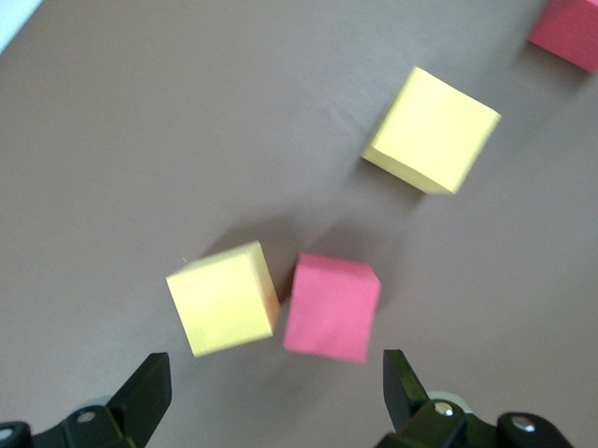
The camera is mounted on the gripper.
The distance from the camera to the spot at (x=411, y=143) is 9.3 in.
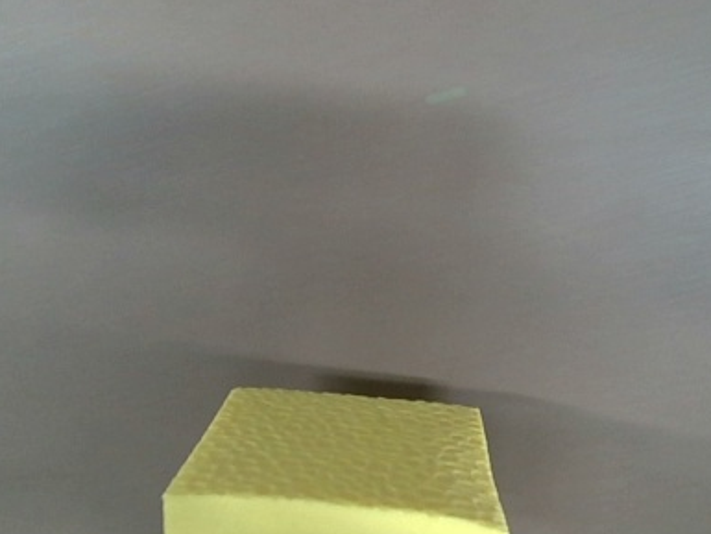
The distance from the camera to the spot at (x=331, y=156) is 7.6 in.
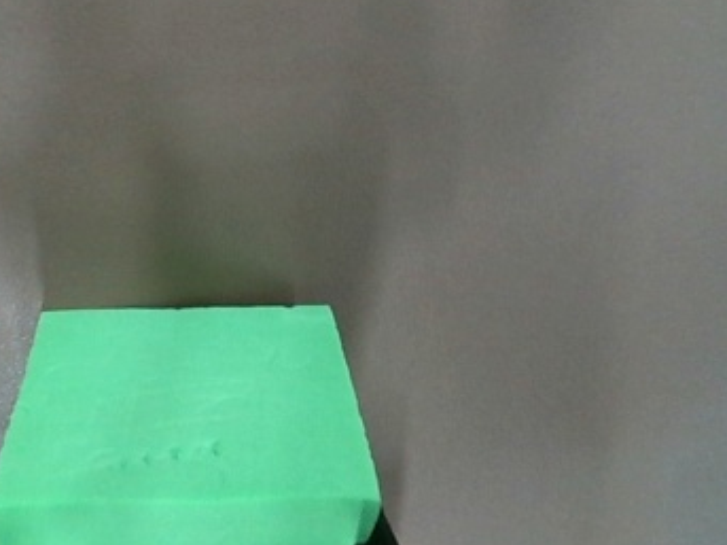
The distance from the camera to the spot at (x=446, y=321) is 7.5 in.
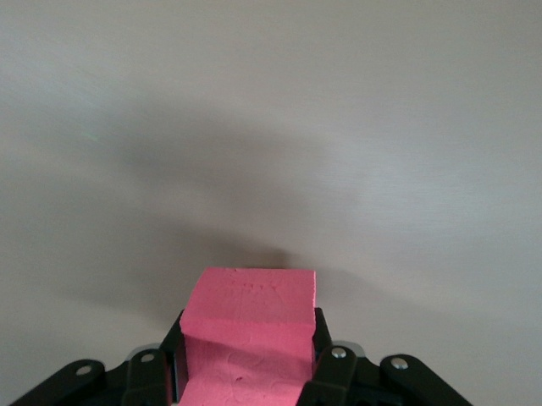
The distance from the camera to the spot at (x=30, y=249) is 8.6 in.
